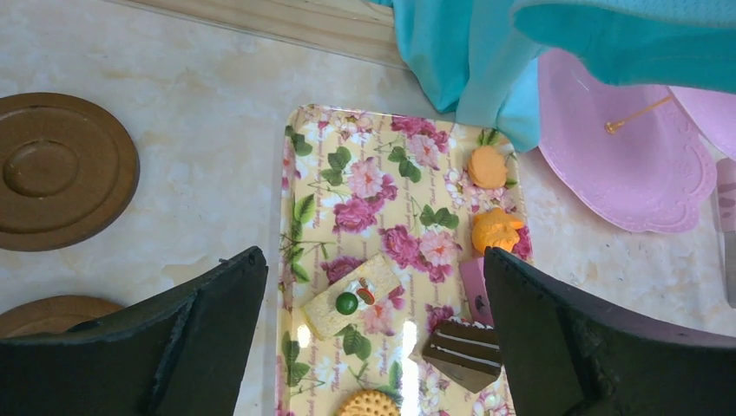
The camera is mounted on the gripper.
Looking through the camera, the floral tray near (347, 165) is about 31.3 cm away.
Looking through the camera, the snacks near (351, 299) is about 23.5 cm away.
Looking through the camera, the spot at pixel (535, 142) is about 35.0 cm away.
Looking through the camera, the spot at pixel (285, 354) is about 25.0 cm away.
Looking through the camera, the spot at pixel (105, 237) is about 24.8 cm away.
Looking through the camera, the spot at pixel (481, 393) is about 28.6 cm away.
